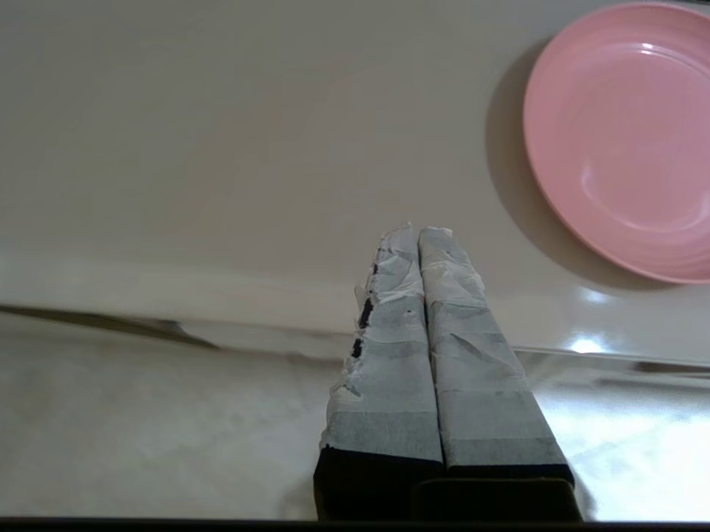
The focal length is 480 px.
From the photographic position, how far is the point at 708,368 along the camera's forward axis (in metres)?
0.298

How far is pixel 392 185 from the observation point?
0.310 m

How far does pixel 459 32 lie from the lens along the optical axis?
0.336 meters

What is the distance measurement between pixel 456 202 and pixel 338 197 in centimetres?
7.6

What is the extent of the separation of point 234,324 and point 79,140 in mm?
153

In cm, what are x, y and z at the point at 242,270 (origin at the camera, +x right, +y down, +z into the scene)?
(-6.7, 0.3, 29.6)

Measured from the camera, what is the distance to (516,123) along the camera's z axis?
12.74 inches

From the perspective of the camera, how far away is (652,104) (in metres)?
0.332

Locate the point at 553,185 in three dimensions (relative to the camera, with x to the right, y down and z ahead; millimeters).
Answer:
(127, -51, 301)

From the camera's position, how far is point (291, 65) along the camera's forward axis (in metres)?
0.324

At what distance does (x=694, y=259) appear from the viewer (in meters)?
0.304

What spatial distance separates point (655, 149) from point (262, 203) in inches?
10.73

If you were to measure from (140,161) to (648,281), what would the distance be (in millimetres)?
336

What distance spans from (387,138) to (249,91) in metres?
0.095

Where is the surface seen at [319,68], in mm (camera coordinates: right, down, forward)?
(-23, -133, 325)

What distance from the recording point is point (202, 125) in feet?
1.027

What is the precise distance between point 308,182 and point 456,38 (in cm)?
14.9

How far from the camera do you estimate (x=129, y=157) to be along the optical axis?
1.009 ft
